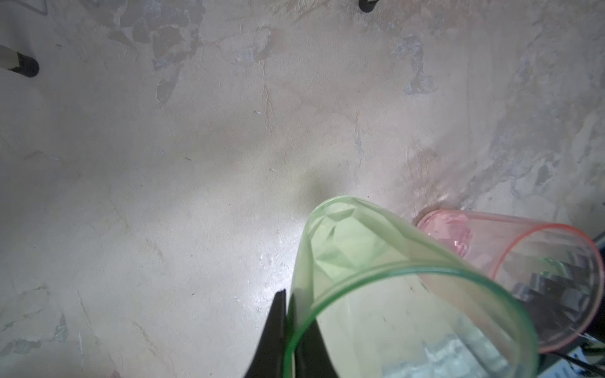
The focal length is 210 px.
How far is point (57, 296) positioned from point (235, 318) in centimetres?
17.3

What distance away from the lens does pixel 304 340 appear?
66 mm

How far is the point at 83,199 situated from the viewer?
19.9cm

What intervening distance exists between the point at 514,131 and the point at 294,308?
11.51 inches

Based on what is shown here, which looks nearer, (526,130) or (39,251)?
(39,251)

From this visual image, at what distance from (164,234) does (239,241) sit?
0.07 m

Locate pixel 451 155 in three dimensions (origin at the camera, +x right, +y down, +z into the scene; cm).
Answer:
(16.9, -2.7, 22.1)

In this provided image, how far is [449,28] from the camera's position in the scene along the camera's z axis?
20.9 centimetres

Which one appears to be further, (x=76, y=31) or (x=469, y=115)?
(x=469, y=115)

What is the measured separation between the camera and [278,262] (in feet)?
0.71

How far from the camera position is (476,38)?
0.21 metres

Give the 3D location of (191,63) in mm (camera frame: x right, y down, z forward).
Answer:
(-91, -102, 195)

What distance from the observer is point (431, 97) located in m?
0.21

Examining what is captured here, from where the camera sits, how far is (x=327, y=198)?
21.6cm

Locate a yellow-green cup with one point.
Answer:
[377,278]

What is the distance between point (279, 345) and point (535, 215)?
0.33 meters

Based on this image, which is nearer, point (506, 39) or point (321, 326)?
point (321, 326)

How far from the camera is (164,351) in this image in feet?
0.71
